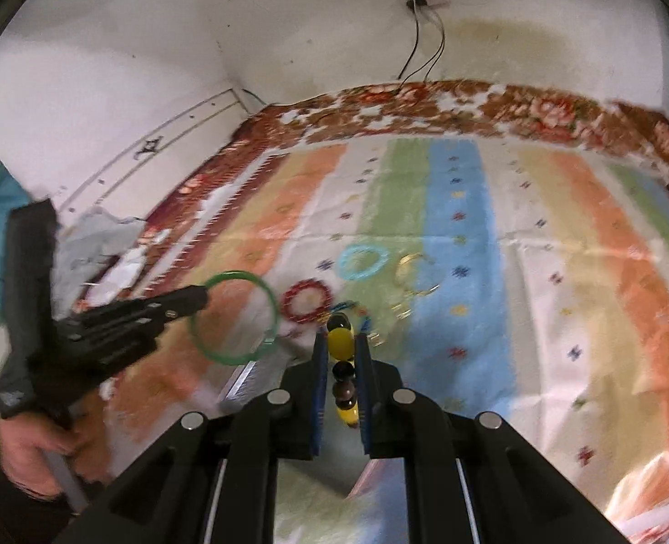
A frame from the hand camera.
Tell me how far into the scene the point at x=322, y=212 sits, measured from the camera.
50.7 centimetres

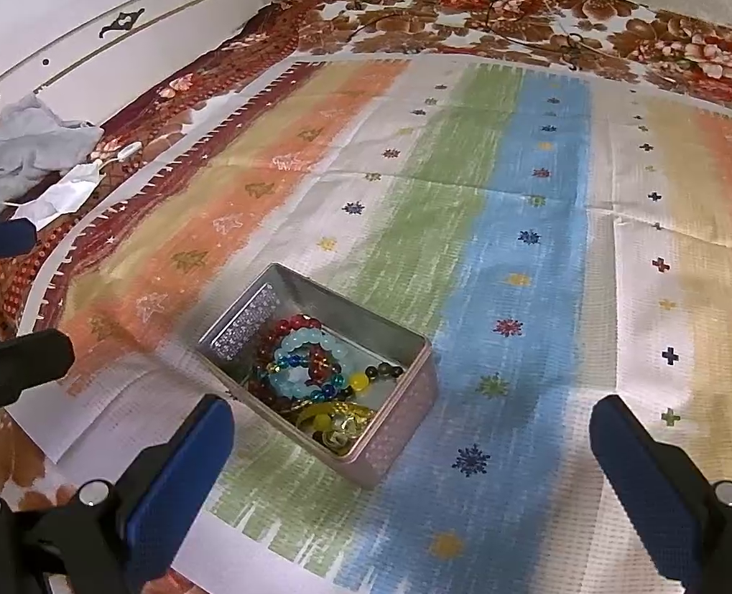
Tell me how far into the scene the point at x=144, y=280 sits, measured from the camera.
43.1 centimetres

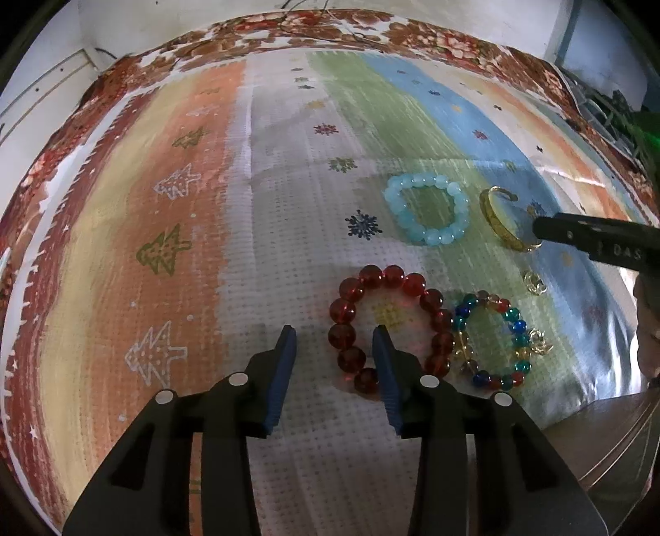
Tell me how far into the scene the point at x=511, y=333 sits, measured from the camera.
12.9 centimetres

